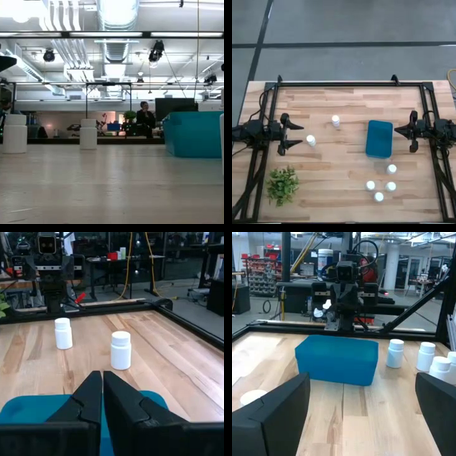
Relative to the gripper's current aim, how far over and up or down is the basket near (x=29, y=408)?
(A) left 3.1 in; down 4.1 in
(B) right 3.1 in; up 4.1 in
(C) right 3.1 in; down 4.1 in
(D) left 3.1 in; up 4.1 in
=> (A)
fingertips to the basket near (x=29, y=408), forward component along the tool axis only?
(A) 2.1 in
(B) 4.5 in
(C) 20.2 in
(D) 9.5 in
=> (B)
